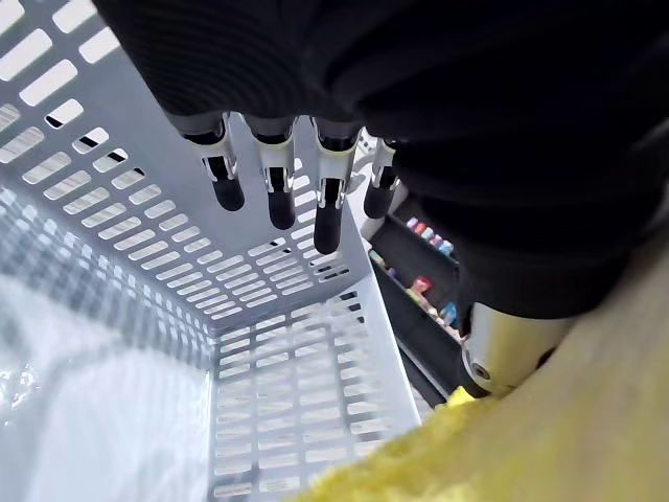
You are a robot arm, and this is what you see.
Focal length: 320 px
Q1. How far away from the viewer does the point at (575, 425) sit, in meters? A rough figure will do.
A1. Roughly 0.07 meters

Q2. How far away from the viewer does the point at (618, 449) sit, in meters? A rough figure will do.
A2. Roughly 0.06 meters

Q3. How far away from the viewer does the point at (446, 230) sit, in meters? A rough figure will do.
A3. Roughly 0.06 meters

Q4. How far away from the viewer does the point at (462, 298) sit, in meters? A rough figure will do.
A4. Roughly 0.09 meters

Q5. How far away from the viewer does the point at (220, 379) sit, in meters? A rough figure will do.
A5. Roughly 0.33 meters

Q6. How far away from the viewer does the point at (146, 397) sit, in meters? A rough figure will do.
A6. Roughly 0.26 meters

